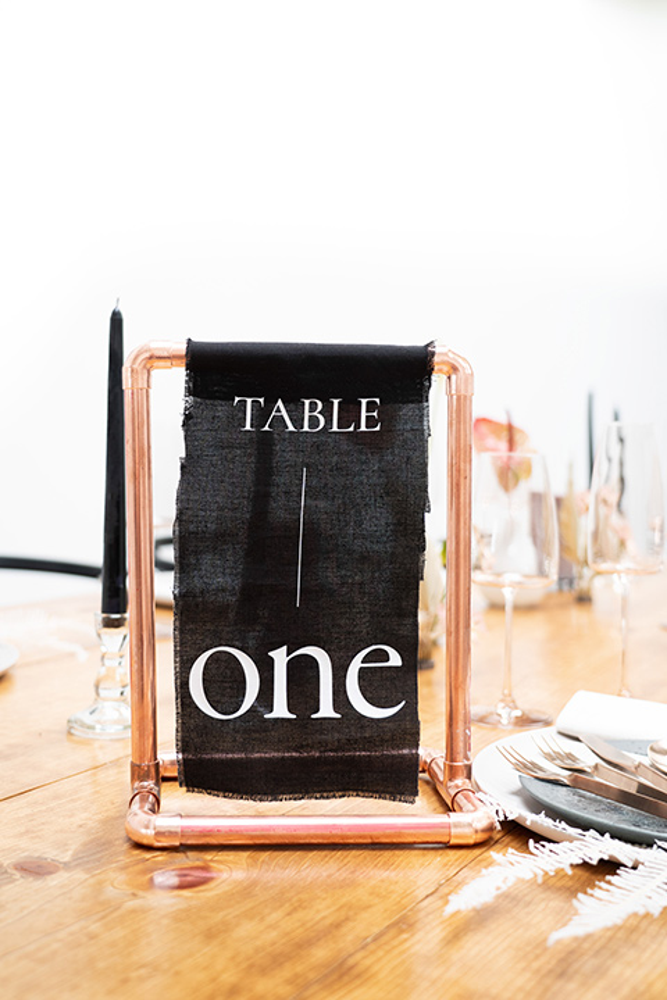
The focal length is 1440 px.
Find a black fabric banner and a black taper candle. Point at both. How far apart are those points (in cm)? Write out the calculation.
Black fabric banner: at (299, 571), depth ~ 87.0 cm
Black taper candle: at (116, 482), depth ~ 102.9 cm
Gap across the image ~ 14.5 cm
Depth gap = 102.9 - 87.0 = 15.9 cm
Total distance = sqrt(gap across the image**2 + depth gap**2) = sqrt(14.5**2 + 15.9**2) = 21.5 cm
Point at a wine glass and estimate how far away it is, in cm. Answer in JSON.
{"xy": [512, 552], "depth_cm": 118.9}
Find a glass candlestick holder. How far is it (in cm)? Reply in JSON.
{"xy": [107, 685], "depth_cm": 108.0}
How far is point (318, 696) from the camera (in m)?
0.872
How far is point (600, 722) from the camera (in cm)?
96.9
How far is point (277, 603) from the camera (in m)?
0.870
